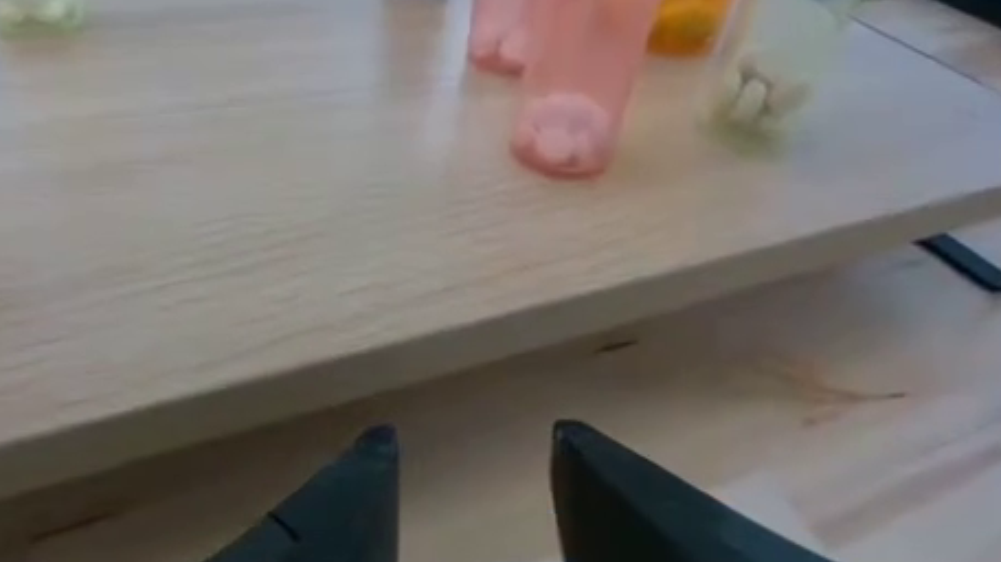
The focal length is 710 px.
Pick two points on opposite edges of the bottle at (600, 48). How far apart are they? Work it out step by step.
Actual size ≈ 2.2 cm
Edges: (535, 29), (642, 61)
Apparent size = sqrt((642 - 535)^2 + (61 - 29)^2) = 112 px
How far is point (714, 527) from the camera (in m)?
0.07
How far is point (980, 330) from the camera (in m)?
0.20
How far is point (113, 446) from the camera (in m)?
0.11
